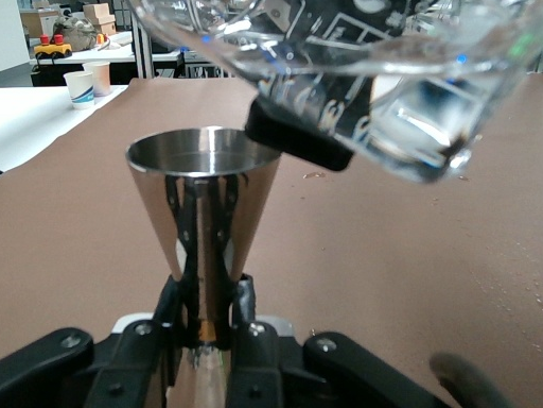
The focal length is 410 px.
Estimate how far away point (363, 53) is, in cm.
10.5
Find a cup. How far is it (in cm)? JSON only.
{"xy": [99, 68], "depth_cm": 109.8}
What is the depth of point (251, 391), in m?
0.086
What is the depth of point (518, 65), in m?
0.101
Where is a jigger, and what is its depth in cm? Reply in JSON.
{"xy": [203, 179], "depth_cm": 10.4}
